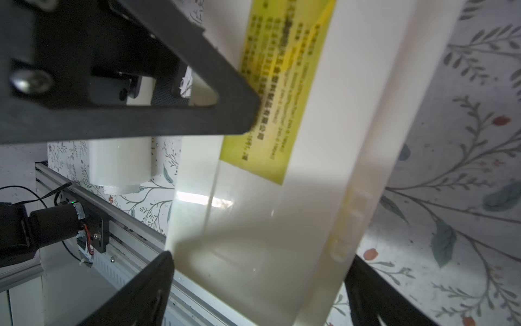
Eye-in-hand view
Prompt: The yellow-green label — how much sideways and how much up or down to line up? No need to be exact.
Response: Right 1 cm and up 10 cm.

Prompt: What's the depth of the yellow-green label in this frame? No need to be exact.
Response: 7 cm.

